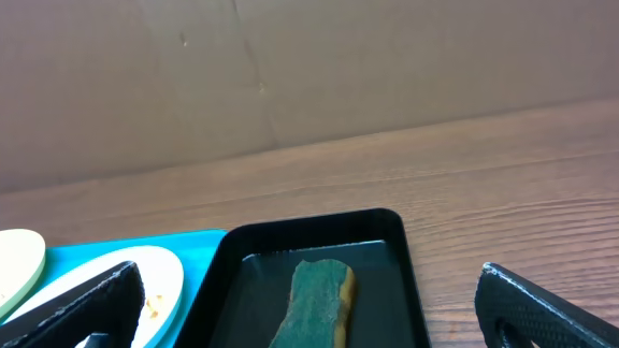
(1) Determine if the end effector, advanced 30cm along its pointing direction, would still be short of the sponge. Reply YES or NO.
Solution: NO
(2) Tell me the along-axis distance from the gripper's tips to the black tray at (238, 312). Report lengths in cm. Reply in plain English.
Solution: About 15.8cm.
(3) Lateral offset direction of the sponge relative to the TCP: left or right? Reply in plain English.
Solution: Hmm, right.
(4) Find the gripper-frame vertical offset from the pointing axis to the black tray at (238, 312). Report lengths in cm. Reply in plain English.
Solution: Shift 19.5cm down.
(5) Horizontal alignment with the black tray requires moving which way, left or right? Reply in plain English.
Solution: Left, as far as I can tell.
